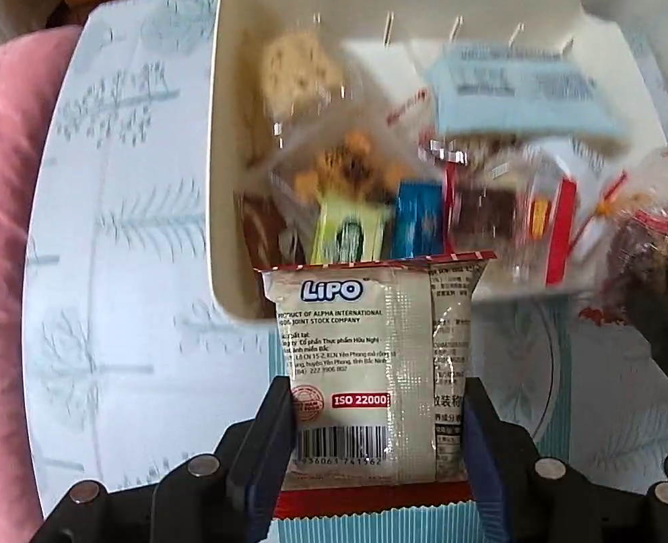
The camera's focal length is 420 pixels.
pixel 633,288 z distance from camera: 5.0 inches.
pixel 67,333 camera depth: 11.1 inches.
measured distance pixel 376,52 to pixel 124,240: 10.1 inches.
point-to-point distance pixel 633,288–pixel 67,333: 14.3 inches.
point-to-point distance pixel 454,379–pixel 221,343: 8.3 inches.
